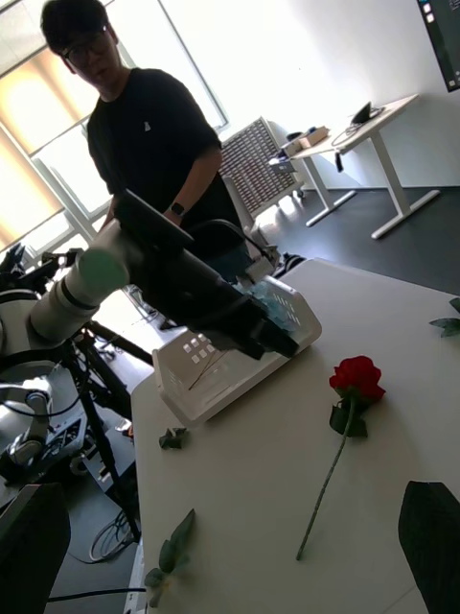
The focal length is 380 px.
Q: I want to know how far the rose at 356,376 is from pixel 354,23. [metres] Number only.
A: 2.78
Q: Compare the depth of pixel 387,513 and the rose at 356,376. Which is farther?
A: rose at 356,376
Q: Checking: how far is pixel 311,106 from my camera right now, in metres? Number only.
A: 3.40
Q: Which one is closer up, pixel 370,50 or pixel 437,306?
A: pixel 437,306
